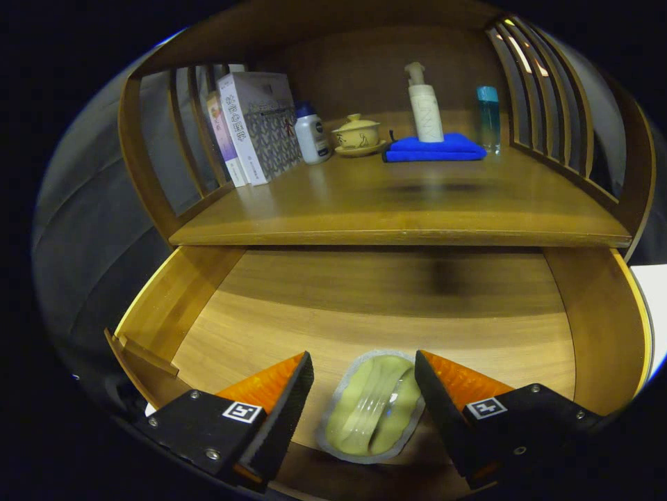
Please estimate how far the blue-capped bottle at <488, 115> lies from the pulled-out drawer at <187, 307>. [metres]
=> They're about 0.584 metres apart.
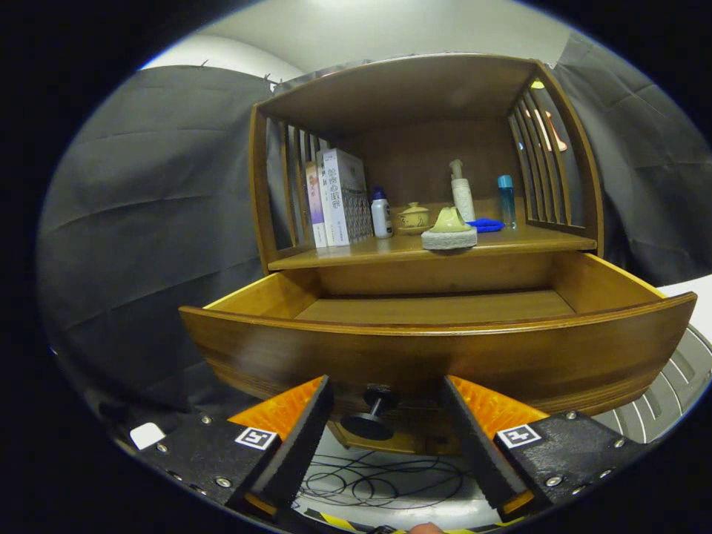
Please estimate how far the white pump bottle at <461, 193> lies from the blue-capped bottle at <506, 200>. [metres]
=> They're about 0.111 metres apart.
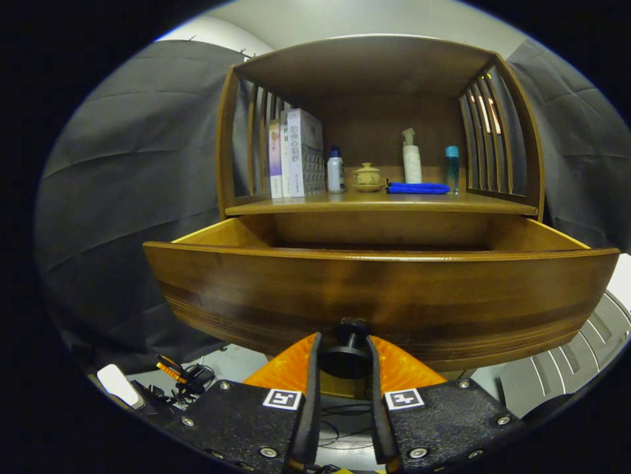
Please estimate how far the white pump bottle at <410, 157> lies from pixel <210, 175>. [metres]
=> They're about 0.874 metres apart.
